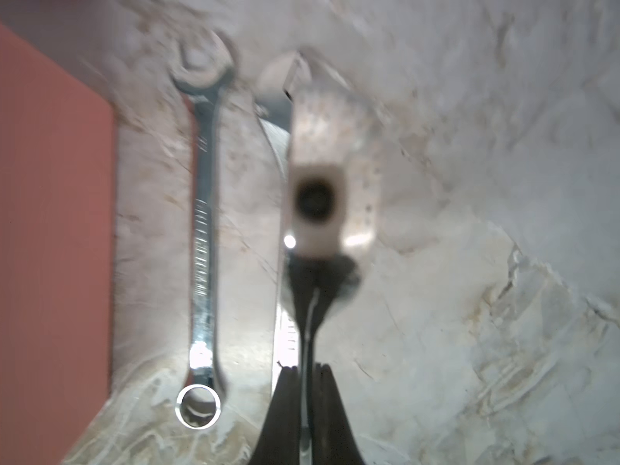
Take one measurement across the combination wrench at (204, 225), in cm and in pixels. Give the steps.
Real span ≈ 25.0 cm
Edge pixels: (202, 68), (207, 428)
Span in the image = √((207 - 202)² + (428 - 68)²) = 360 px
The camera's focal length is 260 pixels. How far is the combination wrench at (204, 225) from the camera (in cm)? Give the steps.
Distance = focal length · real span / span in the image = 260 · 25.0 / 360 = 18.1 cm
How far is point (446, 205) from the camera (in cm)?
19.2
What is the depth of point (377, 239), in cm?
19.4
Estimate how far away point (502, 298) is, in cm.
19.9
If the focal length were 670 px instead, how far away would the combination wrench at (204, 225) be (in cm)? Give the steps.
Distance = focal length · real span / span in the image = 670 · 25.0 / 360 = 46.5 cm
